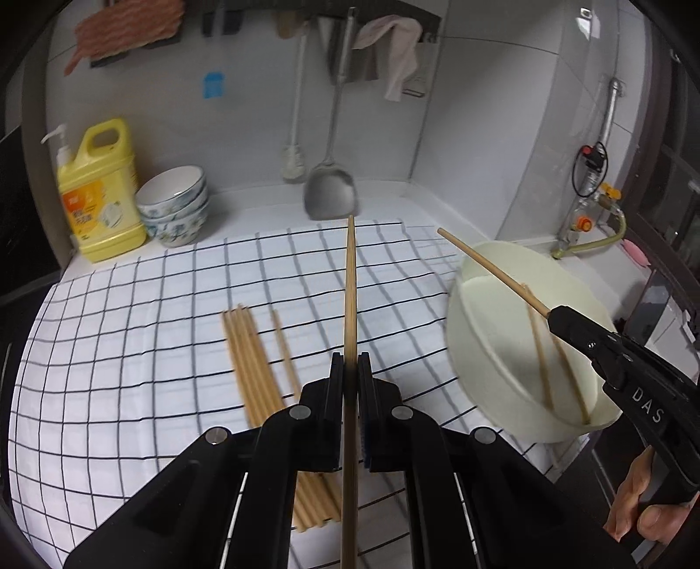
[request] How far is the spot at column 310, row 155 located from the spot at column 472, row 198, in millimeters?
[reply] 307 mm
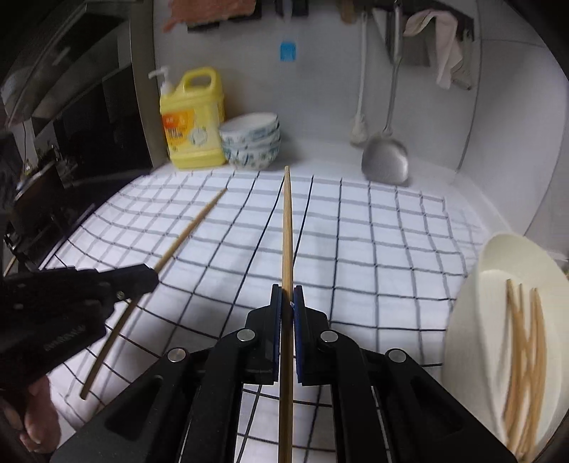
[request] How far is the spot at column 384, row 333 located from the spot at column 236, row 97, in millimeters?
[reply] 490 mm
